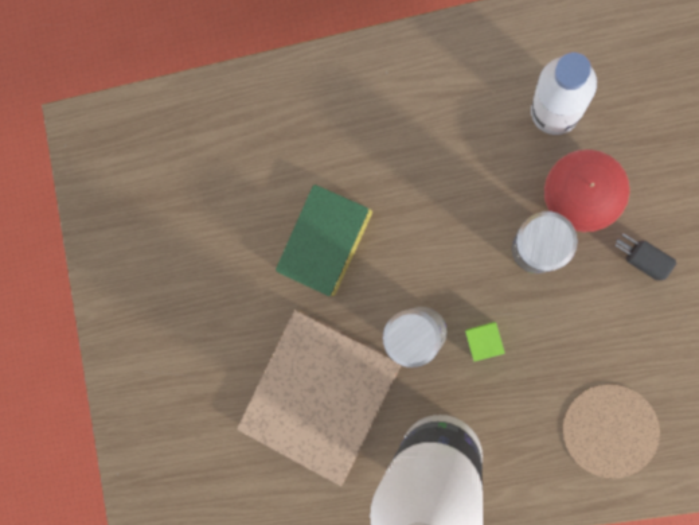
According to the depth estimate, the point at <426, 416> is 840 mm from the camera.
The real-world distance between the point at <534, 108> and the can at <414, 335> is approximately 273 mm.
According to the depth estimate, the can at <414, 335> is 712 mm from the camera.
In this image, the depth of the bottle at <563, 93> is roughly 700 mm.
